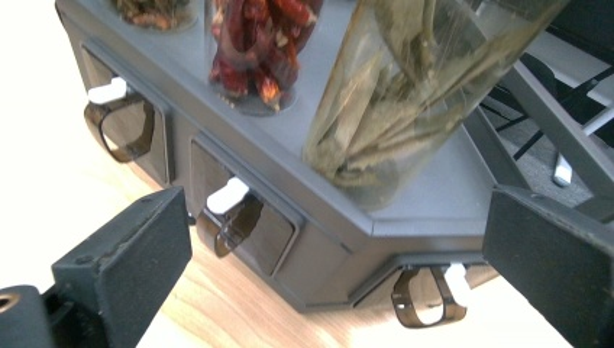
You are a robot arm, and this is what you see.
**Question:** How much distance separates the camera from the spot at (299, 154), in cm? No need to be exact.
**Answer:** 19

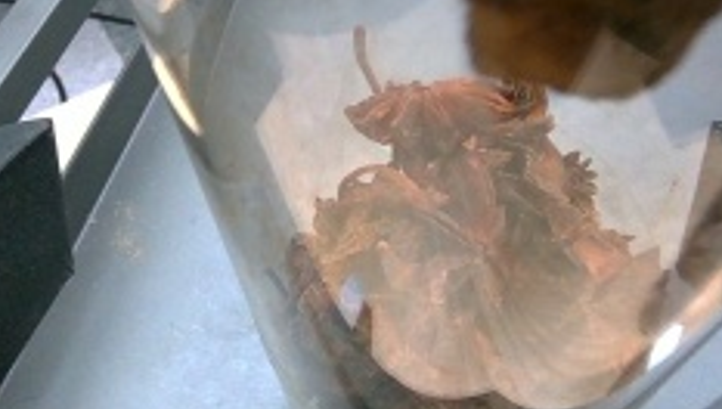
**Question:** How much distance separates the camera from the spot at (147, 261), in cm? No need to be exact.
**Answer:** 18

